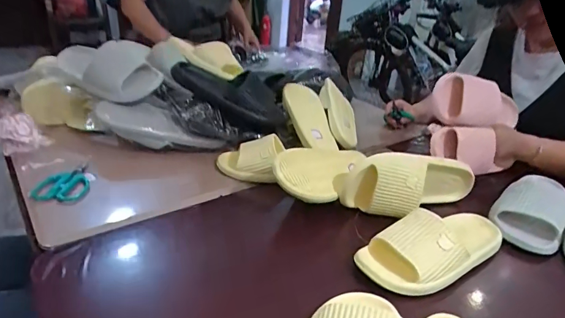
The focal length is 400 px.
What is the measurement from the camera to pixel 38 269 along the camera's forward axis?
0.55m

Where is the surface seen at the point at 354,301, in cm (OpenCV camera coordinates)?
(8.6, 16.9, 47.1)

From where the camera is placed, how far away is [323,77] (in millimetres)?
1207

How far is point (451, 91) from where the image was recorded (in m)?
0.81

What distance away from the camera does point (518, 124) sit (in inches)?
37.19

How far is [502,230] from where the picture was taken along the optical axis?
0.66 meters

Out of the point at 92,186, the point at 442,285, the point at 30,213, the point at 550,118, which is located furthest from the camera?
the point at 550,118

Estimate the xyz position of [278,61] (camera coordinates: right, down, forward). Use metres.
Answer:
(-0.017, -0.415, 1.693)

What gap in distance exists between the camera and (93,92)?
0.88 m

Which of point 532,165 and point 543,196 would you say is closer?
point 543,196

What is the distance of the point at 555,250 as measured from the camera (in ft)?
2.09

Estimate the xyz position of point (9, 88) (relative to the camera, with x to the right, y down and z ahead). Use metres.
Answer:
(-0.692, -0.178, 1.004)

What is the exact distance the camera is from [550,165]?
32.76 inches

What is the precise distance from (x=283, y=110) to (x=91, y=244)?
0.50m

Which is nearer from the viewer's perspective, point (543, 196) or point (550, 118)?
point (543, 196)

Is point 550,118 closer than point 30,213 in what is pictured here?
No

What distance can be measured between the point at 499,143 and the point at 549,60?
0.26m

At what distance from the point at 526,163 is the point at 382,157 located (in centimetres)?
40.1

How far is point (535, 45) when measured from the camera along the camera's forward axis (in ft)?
3.33

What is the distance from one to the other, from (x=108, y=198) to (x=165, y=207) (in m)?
0.10

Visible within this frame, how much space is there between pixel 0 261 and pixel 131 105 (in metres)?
0.51

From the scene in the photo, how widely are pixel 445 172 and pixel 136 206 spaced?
0.56 metres

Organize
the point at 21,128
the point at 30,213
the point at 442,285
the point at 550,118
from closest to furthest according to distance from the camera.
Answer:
1. the point at 442,285
2. the point at 30,213
3. the point at 21,128
4. the point at 550,118
